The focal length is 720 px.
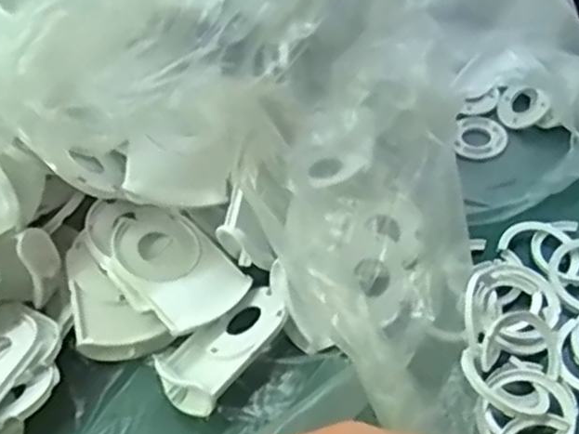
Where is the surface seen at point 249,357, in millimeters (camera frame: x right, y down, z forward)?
(-22, 77, 397)

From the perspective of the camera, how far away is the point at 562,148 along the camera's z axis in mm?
495

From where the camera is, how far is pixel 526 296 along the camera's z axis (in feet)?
1.407

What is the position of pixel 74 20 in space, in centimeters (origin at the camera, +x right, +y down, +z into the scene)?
(-11.2, -10.3, 39.2)

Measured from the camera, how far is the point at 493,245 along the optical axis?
0.453 meters

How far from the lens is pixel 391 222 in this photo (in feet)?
1.488

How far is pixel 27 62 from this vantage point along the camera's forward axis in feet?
1.133

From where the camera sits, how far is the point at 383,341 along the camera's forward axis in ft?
1.242

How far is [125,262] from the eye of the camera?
1.407 ft

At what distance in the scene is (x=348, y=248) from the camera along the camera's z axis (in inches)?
16.75

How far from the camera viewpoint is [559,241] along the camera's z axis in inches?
17.78

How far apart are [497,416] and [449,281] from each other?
0.296 ft

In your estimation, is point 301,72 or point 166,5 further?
point 301,72

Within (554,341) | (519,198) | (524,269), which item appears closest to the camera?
(554,341)

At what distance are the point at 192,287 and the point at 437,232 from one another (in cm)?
15.0

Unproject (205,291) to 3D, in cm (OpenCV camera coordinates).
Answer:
(-4.9, 4.4, 42.9)

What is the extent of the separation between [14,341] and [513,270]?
0.293m

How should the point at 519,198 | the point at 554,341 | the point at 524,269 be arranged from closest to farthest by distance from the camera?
the point at 554,341, the point at 524,269, the point at 519,198

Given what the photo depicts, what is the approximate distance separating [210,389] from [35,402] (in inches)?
3.61

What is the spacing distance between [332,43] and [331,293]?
0.618 ft

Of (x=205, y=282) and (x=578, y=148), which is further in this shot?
(x=578, y=148)

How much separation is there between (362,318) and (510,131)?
0.231m
